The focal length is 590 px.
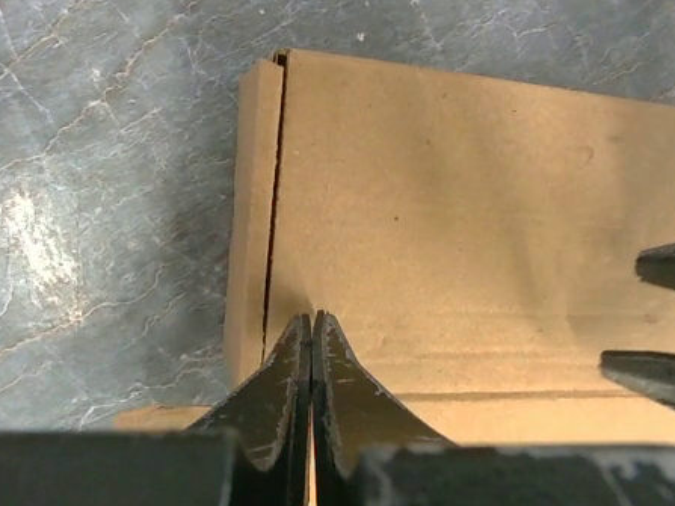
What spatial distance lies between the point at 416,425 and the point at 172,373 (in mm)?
135

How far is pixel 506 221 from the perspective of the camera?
6.52 inches

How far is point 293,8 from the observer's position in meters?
0.191

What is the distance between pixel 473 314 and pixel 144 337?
10.6 centimetres

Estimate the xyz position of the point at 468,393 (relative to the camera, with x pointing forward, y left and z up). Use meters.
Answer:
(0.172, -0.038, -0.041)

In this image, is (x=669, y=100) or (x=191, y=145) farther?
(x=669, y=100)

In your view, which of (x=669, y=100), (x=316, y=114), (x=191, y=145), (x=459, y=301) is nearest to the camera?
(x=316, y=114)

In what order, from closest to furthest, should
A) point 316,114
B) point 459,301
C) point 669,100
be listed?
point 316,114 → point 459,301 → point 669,100

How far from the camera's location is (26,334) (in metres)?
0.183

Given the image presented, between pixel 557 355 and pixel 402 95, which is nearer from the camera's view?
pixel 402 95

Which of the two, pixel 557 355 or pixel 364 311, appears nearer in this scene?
pixel 364 311

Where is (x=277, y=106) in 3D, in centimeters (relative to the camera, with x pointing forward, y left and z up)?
(14.4, 1.5, 3.6)

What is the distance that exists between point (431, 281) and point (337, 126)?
0.049 meters

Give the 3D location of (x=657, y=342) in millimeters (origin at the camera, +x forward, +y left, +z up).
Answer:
(189, -101, -28)

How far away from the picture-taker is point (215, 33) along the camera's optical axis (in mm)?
185

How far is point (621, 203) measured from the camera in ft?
0.577

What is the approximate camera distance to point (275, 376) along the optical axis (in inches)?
4.04

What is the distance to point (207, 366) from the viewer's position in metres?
0.202

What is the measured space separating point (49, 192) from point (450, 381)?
0.133 meters

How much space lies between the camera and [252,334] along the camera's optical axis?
0.151 m

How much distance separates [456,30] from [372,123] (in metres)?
0.080

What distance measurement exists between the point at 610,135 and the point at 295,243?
0.097 meters

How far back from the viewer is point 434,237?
160 millimetres
